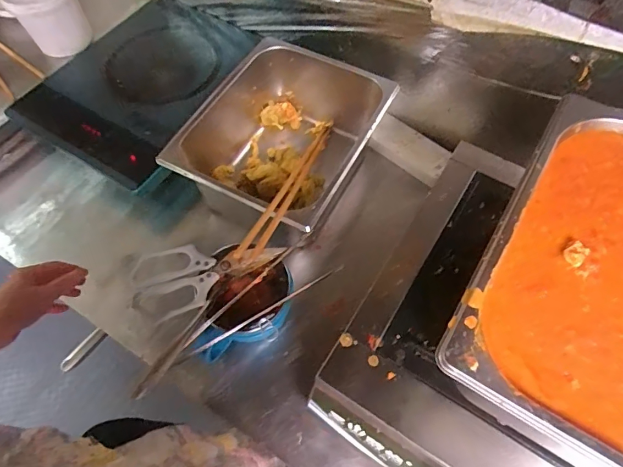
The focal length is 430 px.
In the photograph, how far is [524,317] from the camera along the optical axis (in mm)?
340

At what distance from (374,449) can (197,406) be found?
0.272 m

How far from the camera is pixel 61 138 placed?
2.550 feet

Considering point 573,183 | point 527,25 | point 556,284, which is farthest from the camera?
point 527,25

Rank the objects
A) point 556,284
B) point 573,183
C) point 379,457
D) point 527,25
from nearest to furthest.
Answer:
point 556,284, point 573,183, point 379,457, point 527,25

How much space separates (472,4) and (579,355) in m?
0.484

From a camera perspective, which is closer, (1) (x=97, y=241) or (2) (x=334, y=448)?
(2) (x=334, y=448)

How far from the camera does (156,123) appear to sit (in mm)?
747

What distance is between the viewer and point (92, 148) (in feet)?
2.503

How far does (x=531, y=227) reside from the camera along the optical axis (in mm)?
379

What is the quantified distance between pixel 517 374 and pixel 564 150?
231 mm

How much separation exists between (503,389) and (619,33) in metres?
0.464

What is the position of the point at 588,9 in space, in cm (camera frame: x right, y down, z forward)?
(32.9, -26.6, 50.8)

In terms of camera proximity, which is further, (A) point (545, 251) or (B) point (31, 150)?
(B) point (31, 150)

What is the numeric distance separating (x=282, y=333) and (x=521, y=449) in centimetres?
36.5

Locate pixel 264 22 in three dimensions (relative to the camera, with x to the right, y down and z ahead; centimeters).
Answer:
(-9.0, -40.9, 82.5)

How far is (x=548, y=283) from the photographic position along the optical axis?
0.354 m

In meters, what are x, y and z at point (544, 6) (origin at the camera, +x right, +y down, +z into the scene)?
(0.293, -0.286, 0.538)

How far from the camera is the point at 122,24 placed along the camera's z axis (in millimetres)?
888

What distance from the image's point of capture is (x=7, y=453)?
234 mm

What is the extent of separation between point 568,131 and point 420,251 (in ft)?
0.692

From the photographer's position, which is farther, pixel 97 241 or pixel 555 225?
pixel 97 241

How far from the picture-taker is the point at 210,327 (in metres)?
0.591
